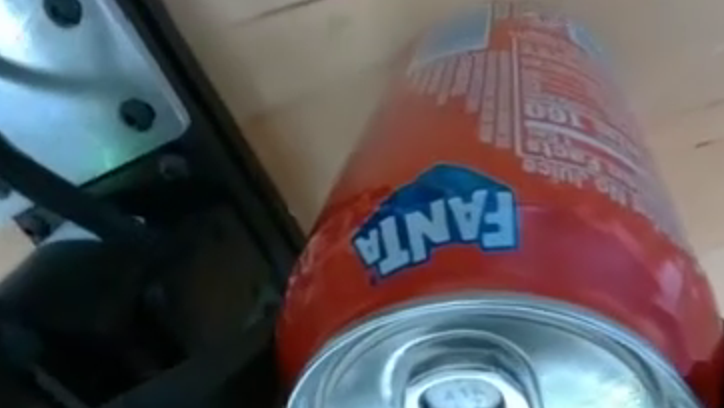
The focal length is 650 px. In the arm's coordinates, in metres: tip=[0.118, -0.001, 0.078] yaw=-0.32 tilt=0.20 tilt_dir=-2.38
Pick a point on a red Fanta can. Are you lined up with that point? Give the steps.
Red Fanta can: at (497, 267)
Going straight down, the gripper lands at: (481, 343)
Offset right in the image ≈ 0.001 m
Offset up in the image ≈ 0.029 m
Image right, in the arm's axes = (cos(yaw), sin(yaw)) = (cos(-0.32), sin(-0.32)) = (0.949, -0.315)
Image up, in the arm's axes = (-sin(yaw), cos(yaw)) = (0.315, 0.949)
Move = offset right × image right + offset up × image up = 0.001 × (0.949, -0.315) + 0.029 × (0.315, 0.949) = (0.010, 0.027) m
New position = tip + move = (0.118, -0.001) + (0.010, 0.027) = (0.128, 0.026) m
Length of the move = √(0.010² + 0.027²) = 0.029 m
Lined up (within 0.02 m)? 0.029 ≥ 0.02, so no
